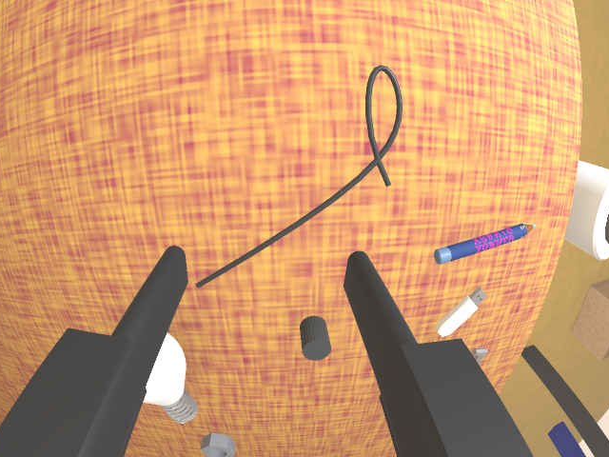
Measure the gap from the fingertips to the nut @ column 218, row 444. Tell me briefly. About 25.2 centimeters straight-line.
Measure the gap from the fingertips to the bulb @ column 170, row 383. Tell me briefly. About 12.3 centimeters straight-line.
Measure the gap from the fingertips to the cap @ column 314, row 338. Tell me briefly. About 9.2 centimeters straight-line.
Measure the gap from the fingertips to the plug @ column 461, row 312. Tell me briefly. About 17.9 centimeters straight-line.
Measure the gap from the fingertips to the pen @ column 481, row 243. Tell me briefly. About 16.0 centimeters straight-line.
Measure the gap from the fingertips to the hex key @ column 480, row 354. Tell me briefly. About 24.5 centimeters straight-line.
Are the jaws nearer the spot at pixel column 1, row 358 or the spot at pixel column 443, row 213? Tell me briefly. The nearer one: the spot at pixel column 443, row 213.
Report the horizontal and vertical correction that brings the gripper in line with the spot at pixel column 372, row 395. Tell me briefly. Approximately 9.7 centimeters right and 17.6 centimeters down.
